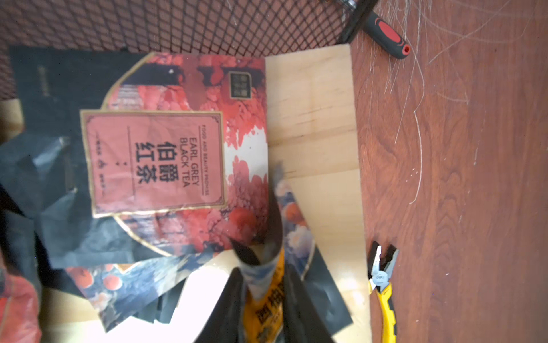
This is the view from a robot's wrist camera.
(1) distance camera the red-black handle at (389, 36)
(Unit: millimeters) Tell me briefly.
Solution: About 223 millimetres from the camera.
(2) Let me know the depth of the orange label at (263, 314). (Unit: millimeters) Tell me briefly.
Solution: The camera is 81 millimetres from the orange label at (263, 314).
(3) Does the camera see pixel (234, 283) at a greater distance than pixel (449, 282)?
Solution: no
